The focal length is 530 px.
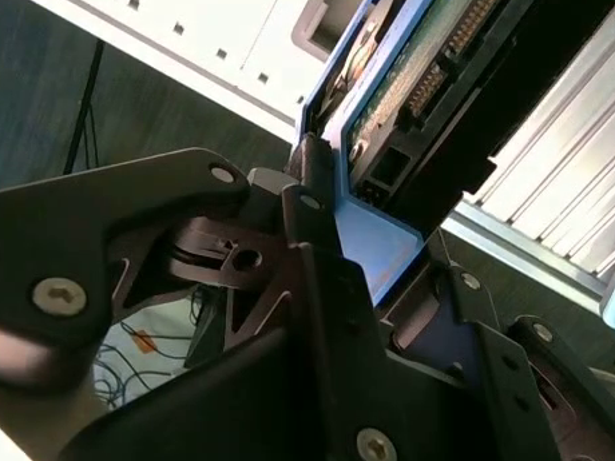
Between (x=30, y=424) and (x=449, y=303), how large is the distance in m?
0.084

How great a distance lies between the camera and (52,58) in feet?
4.242

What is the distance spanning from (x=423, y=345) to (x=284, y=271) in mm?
40

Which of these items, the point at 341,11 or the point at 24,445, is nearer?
the point at 24,445

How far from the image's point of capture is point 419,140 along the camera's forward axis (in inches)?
4.93

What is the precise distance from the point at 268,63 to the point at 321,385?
42.2 centimetres

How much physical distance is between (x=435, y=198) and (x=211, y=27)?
0.371 meters

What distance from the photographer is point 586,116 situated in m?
0.463

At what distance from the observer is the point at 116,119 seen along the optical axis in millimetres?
1363

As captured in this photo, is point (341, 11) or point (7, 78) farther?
point (7, 78)

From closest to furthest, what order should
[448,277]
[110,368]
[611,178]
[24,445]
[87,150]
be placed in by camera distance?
[24,445] < [448,277] < [611,178] < [87,150] < [110,368]

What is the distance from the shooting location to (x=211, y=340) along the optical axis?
4.112 ft

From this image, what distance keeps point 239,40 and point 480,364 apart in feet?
1.345

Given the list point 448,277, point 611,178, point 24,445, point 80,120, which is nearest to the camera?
point 24,445

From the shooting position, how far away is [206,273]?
10.7 centimetres

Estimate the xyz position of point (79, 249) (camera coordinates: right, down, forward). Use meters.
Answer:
(-0.033, 0.003, 0.077)

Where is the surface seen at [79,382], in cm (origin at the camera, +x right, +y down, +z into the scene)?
(-3.0, 2.0, 7.0)

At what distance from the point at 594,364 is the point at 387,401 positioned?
1.939 meters

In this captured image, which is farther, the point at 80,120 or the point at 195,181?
the point at 80,120

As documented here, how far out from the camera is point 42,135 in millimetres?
1402

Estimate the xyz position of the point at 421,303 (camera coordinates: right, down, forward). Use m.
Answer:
(0.028, 0.018, 0.127)

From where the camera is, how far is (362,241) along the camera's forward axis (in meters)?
0.132

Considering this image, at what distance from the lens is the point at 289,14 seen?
1.428ft
